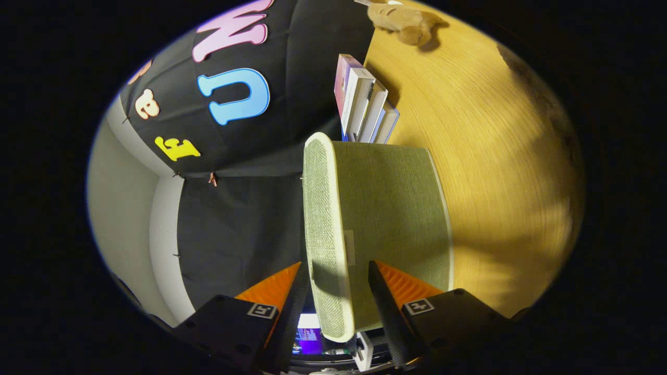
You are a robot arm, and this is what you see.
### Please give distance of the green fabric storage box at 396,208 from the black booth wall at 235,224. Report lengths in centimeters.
107.4 cm

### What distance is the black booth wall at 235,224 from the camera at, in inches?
37.2 in

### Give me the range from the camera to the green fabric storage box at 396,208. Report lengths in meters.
0.175 m

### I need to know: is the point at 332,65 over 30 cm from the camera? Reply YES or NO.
YES

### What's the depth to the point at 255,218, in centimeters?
97.3 cm

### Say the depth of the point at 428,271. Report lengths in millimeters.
163 mm

